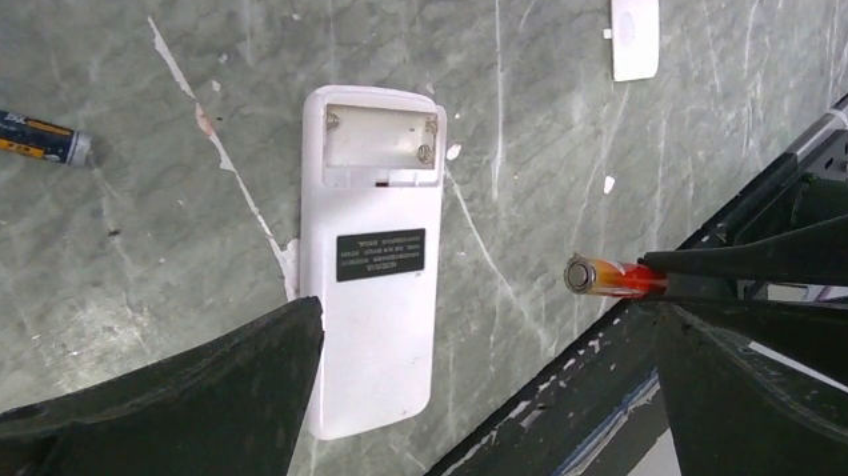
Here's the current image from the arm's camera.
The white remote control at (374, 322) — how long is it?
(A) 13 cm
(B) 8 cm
(A) 13 cm
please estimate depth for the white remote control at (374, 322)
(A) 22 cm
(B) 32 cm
(A) 22 cm
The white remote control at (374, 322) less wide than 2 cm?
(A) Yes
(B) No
(B) No
